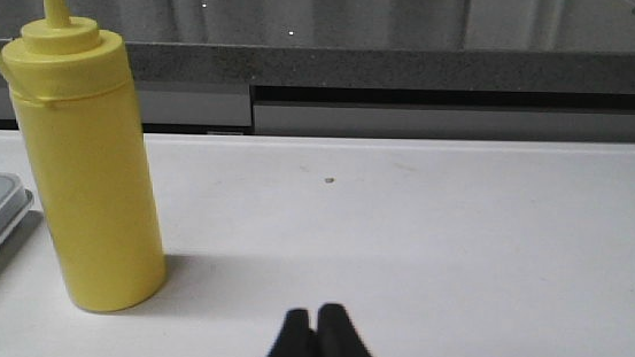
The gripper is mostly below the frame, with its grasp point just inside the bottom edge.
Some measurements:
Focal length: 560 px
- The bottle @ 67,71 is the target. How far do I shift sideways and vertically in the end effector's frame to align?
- The alignment correction needed for the bottle @ 67,71 in the gripper's own frame is 12.5 centimeters to the left and 3.0 centimeters up.
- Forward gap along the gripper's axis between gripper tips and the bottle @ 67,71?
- Around 18.2 centimeters to go.
